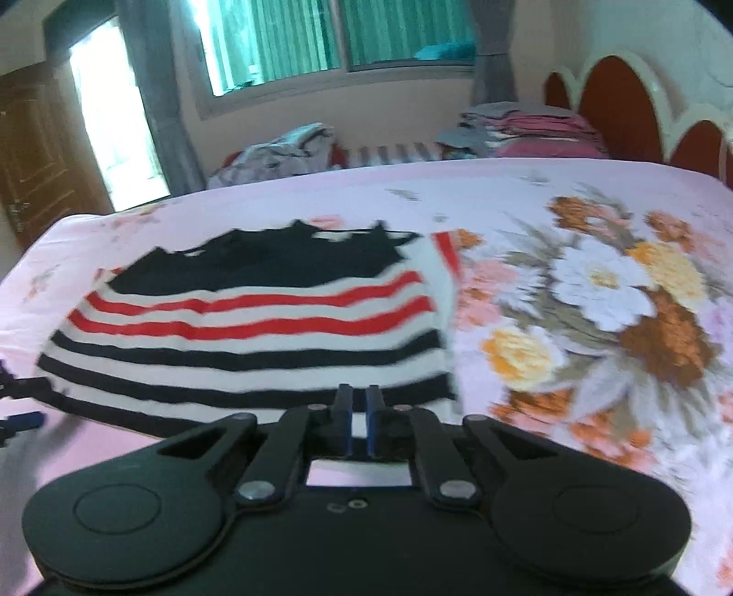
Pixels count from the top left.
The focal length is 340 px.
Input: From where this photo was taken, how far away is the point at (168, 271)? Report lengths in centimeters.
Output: Roughly 38.3 centimeters.
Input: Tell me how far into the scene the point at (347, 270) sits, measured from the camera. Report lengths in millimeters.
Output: Roughly 321 millimeters.
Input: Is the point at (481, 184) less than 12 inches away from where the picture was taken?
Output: No.
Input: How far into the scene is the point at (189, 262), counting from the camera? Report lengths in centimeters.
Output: Roughly 40.0 centimeters.
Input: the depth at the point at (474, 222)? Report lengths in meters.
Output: Roughly 0.398 meters.
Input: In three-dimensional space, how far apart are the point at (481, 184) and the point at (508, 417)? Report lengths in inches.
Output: Roughly 15.4 inches.
